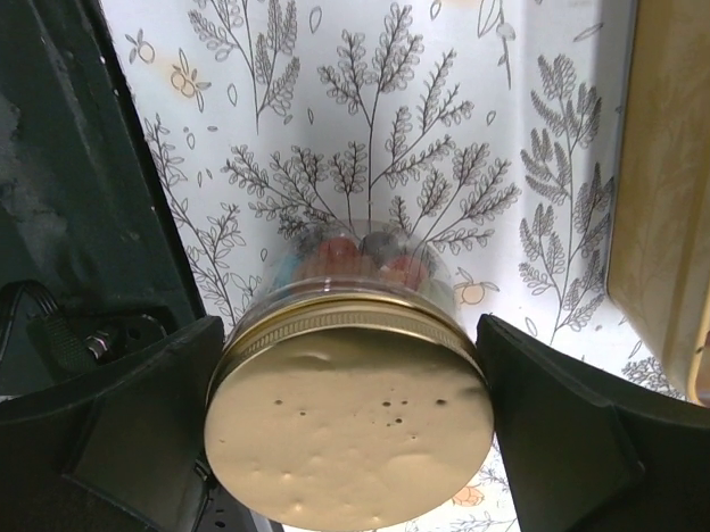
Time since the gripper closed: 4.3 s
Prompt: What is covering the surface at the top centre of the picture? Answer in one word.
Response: Tablecloth

Prompt: What's the camera depth reading for the spot at 292,457?
Response: Approximately 11.8 cm.

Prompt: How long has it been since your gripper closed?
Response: 4.3 seconds

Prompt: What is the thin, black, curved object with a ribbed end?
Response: It is a cable.

Prompt: Hey, which is nearer the camera, the spot at 574,335 or the spot at 614,84?
Response: The spot at 614,84.

Prompt: Does the floral tablecloth at 365,161 sit beyond the 30 cm mark from the camera?
Response: Nope.

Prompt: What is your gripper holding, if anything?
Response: It is holding a clear jar with a gold lid.

Prompt: Measure the straight-line distance from the spot at 509,397 to the floral tablecloth at 365,161.
Response: Approximately 9.0 cm.

